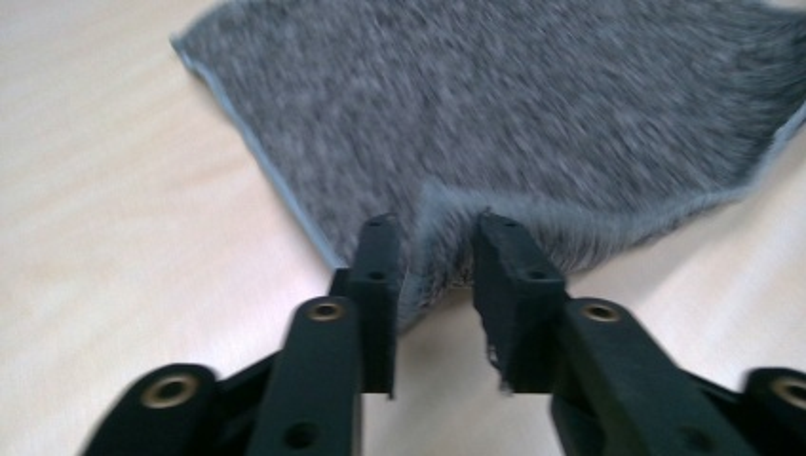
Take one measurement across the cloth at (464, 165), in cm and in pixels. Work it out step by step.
Real size ~ 21.6 cm
Opposite edges: (259, 165), (765, 165)
Size in the image = 765 - 259 = 506 px
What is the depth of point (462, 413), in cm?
12.4
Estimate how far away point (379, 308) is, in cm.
7.8
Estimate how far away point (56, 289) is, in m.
0.155
